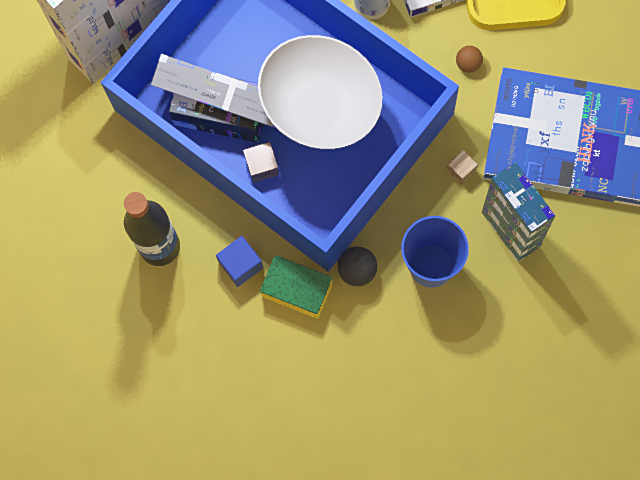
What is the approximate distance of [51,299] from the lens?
209.9 centimetres

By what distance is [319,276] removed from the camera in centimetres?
205.5

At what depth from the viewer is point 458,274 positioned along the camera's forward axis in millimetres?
2090

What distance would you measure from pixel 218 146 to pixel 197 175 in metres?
0.053

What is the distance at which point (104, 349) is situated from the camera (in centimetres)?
207.9

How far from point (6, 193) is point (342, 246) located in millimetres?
501

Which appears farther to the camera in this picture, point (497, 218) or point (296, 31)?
point (296, 31)

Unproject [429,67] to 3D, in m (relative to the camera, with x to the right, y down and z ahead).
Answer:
(0.152, -0.240, 2.040)

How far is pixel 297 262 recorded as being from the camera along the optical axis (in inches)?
82.72

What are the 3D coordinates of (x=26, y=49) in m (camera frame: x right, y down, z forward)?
(-0.439, -0.285, 2.193)

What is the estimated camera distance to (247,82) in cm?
210.2

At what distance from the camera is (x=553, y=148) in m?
2.099

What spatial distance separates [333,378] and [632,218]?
487 millimetres

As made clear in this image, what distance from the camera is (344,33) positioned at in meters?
2.136

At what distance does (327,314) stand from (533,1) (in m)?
0.564

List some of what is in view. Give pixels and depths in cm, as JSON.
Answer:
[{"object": "cube", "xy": [261, 162], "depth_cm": 209.5}, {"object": "block", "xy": [239, 261], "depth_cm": 205.6}]

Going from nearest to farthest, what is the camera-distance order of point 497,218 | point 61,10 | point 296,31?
1. point 61,10
2. point 497,218
3. point 296,31
